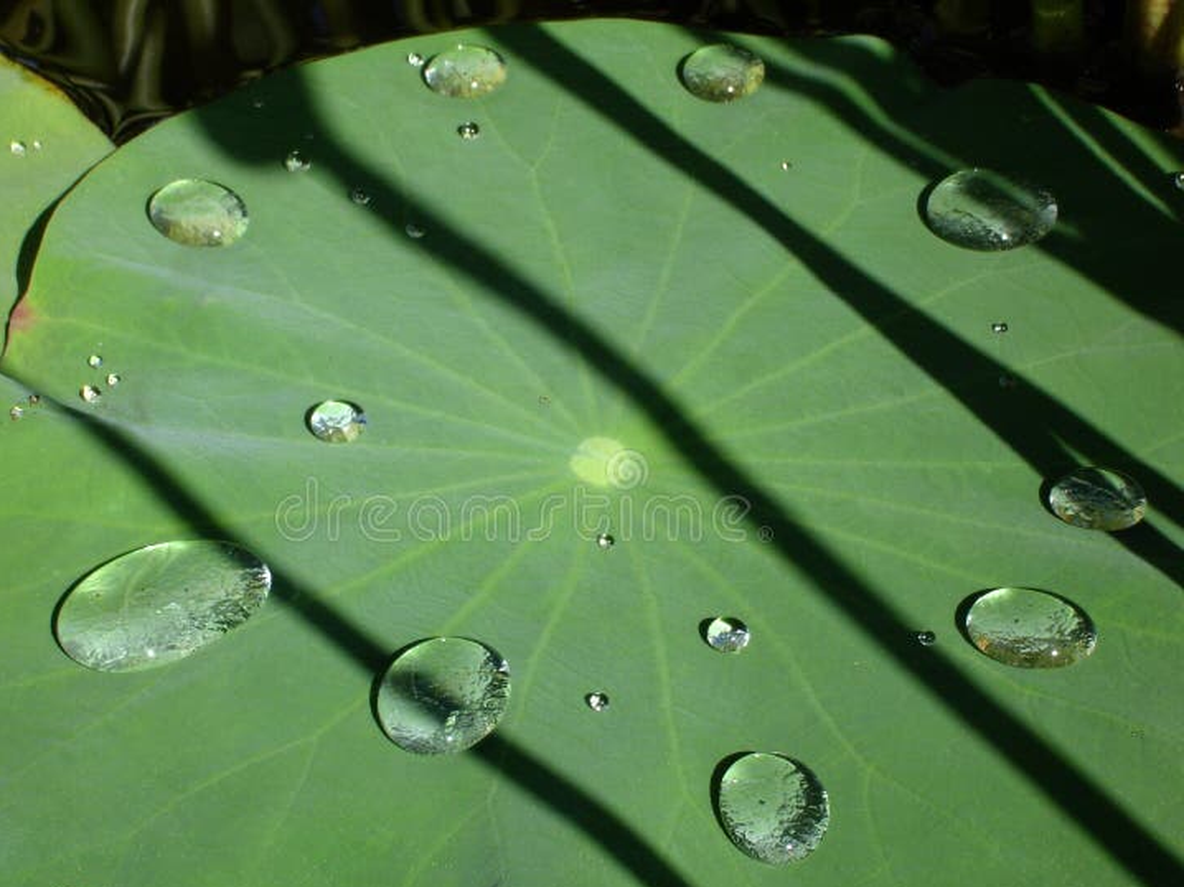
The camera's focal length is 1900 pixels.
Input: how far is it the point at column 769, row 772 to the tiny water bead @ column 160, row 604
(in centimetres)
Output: 8.2 cm
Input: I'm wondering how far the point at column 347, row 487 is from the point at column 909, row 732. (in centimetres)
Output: 8.2 cm
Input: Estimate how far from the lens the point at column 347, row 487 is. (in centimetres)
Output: 26.0 cm
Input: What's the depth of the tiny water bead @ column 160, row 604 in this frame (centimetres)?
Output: 25.0 cm
